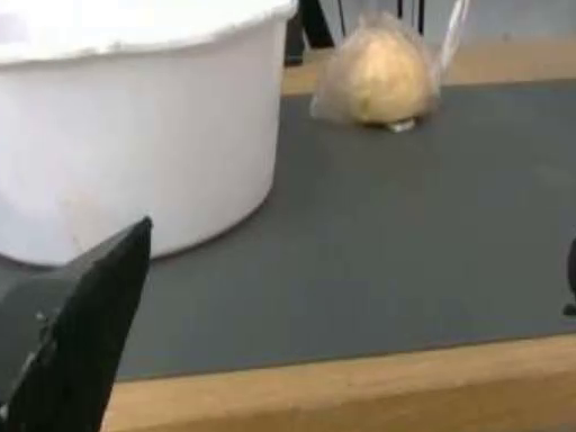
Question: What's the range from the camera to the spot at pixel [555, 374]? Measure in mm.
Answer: Around 227 millimeters.

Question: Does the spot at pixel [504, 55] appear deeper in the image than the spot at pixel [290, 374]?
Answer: Yep.

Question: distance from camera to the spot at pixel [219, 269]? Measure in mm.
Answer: About 299 millimeters.

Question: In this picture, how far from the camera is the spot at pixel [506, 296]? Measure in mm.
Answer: Approximately 263 millimeters.

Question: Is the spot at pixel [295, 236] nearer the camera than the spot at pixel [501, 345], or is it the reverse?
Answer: The spot at pixel [501, 345].

